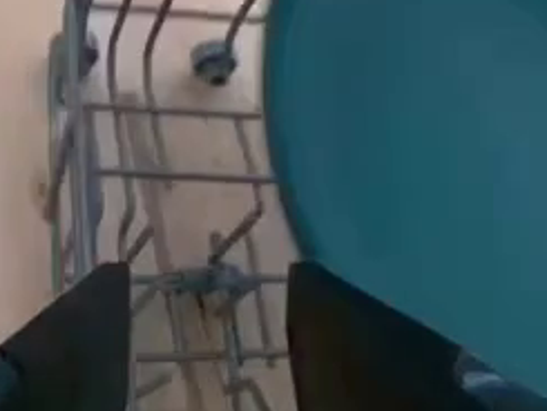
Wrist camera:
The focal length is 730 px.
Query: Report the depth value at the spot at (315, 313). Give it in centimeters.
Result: Around 9 cm.
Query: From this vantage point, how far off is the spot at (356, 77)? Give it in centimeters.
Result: Somewhere near 20 cm.
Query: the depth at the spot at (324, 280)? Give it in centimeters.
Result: Roughly 10 cm from the viewpoint.
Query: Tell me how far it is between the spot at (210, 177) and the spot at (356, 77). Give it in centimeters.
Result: Around 18 cm.
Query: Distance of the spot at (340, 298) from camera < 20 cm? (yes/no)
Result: Yes.
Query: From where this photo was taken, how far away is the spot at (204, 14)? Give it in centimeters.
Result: Depth: 42 cm.
